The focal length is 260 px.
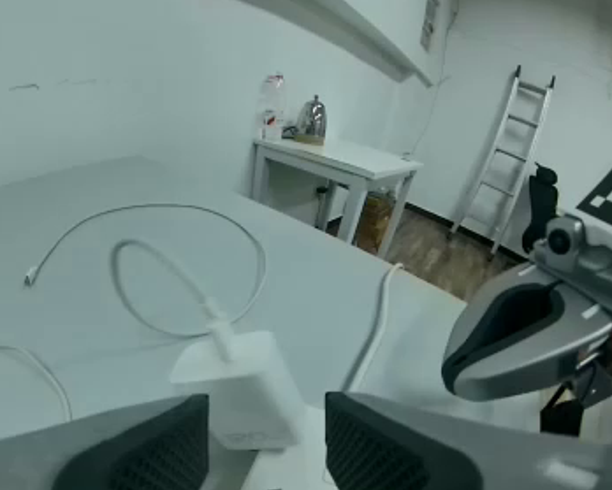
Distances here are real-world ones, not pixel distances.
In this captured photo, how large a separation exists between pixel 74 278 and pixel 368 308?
0.342m

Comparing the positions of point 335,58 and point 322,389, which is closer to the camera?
point 322,389

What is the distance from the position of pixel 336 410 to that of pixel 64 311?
0.274 m

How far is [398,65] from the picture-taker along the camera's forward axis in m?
2.126

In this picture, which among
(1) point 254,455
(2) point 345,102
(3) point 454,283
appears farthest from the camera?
(3) point 454,283

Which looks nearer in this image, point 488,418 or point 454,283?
point 488,418

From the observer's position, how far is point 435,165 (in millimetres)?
2977

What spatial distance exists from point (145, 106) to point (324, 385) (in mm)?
935

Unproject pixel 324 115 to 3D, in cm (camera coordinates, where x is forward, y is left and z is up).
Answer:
(130.4, -10.4, 66.5)

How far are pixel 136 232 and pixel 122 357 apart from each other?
21.7 centimetres

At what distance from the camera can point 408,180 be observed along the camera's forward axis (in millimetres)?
1571

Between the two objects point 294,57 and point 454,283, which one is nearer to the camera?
point 294,57

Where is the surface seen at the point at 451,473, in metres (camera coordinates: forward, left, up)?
(0.041, -0.032, -0.046)

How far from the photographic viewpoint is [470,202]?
2.808 m

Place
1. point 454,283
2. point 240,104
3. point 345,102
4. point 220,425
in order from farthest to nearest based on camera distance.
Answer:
point 454,283 > point 345,102 > point 240,104 > point 220,425

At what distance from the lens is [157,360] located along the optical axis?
0.186 metres

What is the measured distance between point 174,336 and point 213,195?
13.50 inches

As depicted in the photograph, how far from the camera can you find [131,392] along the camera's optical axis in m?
0.156

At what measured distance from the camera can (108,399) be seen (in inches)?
5.70

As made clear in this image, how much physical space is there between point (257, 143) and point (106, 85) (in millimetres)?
698

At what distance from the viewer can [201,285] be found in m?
0.276

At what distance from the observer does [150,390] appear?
0.163 m

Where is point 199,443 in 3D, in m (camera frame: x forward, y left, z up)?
(0.079, 0.039, -0.076)
